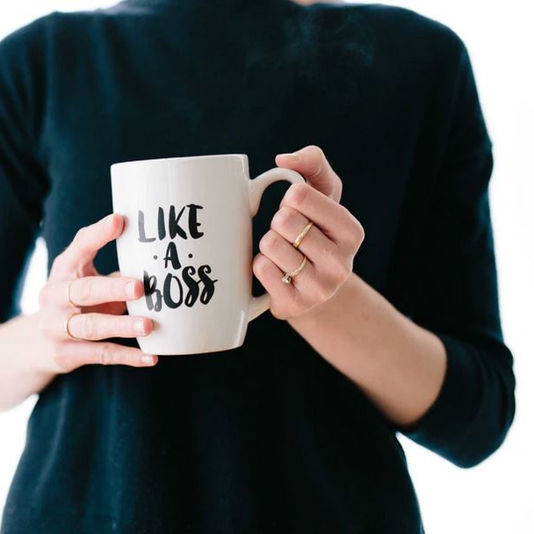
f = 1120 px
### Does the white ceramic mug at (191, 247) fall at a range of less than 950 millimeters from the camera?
yes

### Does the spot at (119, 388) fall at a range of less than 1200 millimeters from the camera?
yes

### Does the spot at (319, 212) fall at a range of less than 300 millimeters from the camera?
no

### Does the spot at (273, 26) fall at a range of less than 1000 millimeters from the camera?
yes

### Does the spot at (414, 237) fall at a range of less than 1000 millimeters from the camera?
yes

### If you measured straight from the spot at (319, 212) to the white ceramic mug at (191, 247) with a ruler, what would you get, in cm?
about 8 centimeters

